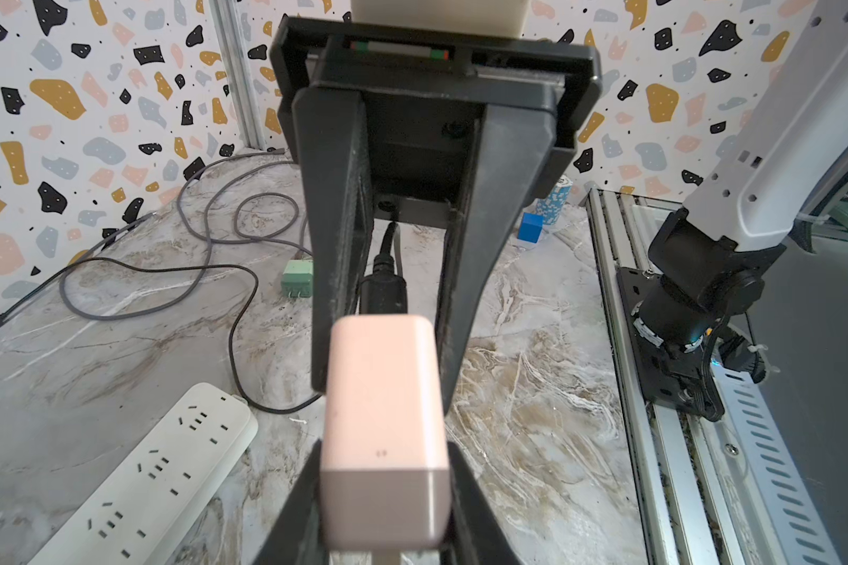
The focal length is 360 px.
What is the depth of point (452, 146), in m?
0.115
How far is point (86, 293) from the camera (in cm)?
46.7
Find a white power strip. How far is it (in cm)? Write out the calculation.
Pixel: (154, 480)
Endpoints: (117, 466), (188, 530)
Size in pixels = √((188 - 117)² + (530 - 466)²) = 96 px
Physical size ≈ 7.8 cm
Distance = focal length · physical size / size in pixels = 360 · 7.8 / 96 = 29.2 cm
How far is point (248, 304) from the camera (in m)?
0.458
